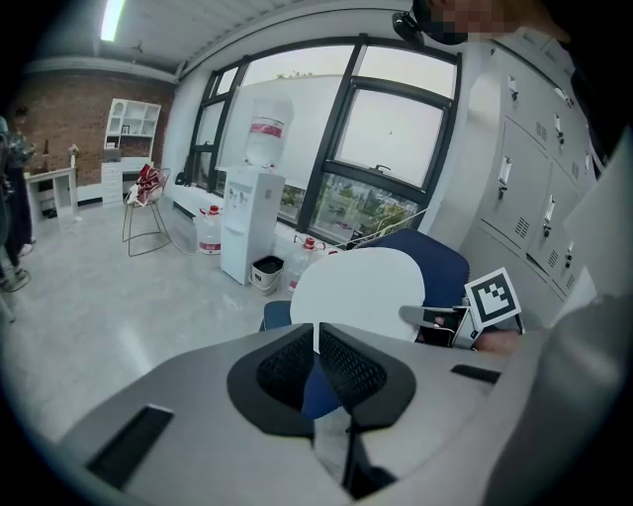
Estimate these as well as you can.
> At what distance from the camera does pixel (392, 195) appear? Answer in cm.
The estimated depth of pixel (392, 195) from the camera is 114.0 cm.
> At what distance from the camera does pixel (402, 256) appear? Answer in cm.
The estimated depth of pixel (402, 256) from the camera is 31.2 cm.
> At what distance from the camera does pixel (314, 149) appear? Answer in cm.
The estimated depth of pixel (314, 149) from the camera is 126.2 cm.
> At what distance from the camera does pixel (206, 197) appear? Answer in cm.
The estimated depth of pixel (206, 197) from the camera is 172.5 cm.
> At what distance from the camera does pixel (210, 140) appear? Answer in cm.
The estimated depth of pixel (210, 140) from the camera is 178.2 cm.
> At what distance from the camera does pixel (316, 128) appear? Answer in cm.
The estimated depth of pixel (316, 128) from the camera is 119.4 cm.
